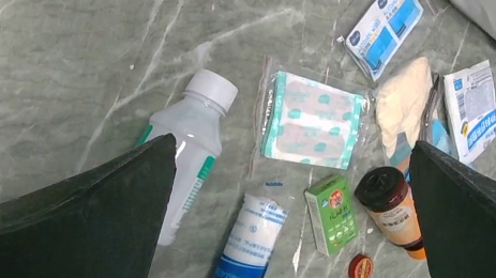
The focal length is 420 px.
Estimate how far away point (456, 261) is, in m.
0.101
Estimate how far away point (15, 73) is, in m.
0.215
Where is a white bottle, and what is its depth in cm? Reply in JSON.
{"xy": [192, 120], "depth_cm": 23.9}
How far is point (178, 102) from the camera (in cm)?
25.0
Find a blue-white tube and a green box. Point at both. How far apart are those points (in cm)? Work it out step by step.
Blue-white tube: pixel (241, 267), depth: about 27.8 cm
Green box: pixel (329, 196), depth: about 34.0 cm
Gap in the image plane: about 7.0 cm
Depth gap = 34.0 - 27.8 = 6.2 cm
Straight-line distance = sqrt(gap in the image plane^2 + depth gap^2) = sqrt(7.0^2 + 6.2^2) = 9.4 cm
